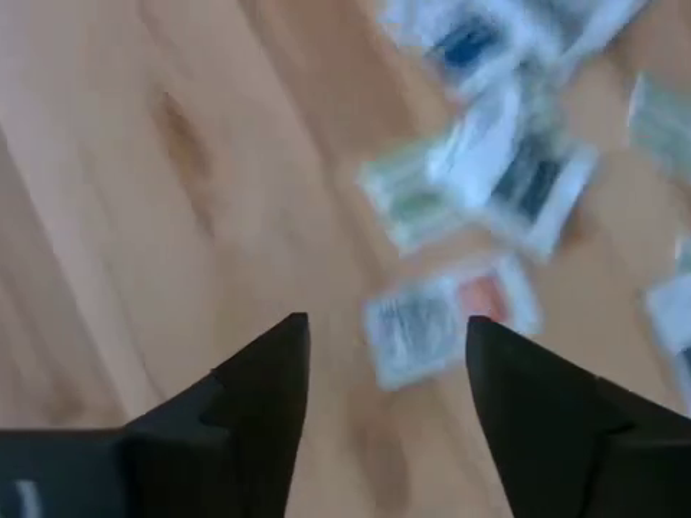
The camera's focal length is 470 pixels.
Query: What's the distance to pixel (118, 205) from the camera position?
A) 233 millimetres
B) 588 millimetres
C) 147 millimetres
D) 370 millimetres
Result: C
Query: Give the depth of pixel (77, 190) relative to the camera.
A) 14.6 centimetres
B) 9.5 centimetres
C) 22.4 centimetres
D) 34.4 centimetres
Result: A
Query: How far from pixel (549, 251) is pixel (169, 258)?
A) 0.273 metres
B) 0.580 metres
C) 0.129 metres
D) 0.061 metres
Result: C
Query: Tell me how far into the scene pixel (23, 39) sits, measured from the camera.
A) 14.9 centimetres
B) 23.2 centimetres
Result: A
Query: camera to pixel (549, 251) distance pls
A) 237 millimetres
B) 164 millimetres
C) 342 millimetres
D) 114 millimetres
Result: B
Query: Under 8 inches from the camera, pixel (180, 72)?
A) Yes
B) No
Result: A
